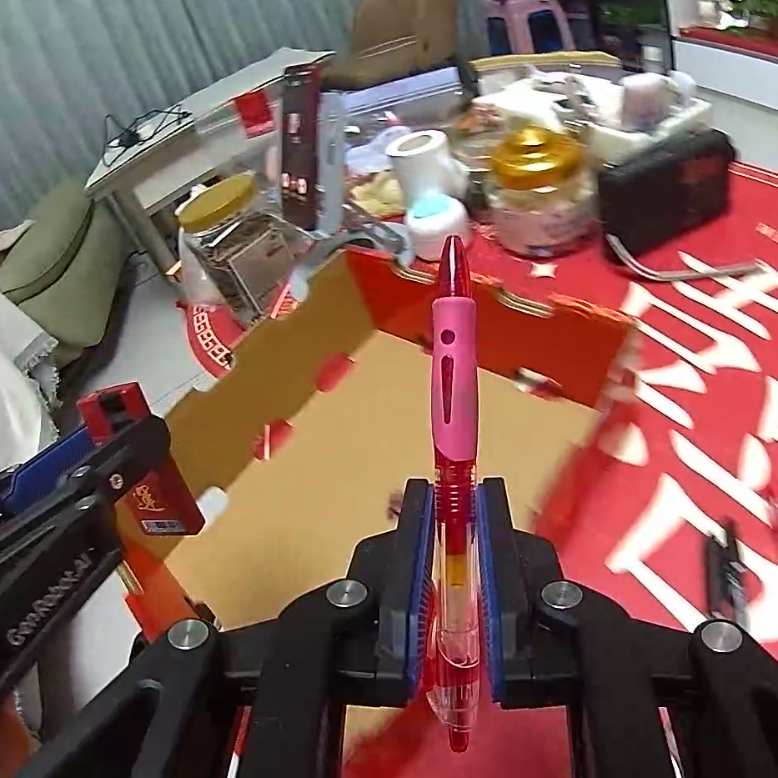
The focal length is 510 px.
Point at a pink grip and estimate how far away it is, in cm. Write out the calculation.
Location: (453, 313)
Opposite edges: (455, 297), (455, 460)
Size in the image = 460 - 297 = 163 px
True size ≈ 3.9 cm
Distance = focal length · true size / size in the image = 510 · 3.9 / 163 = 12.2 cm
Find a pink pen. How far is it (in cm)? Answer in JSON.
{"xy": [453, 693], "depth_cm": 10.6}
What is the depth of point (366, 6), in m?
1.583
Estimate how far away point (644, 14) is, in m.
1.676
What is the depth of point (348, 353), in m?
0.435
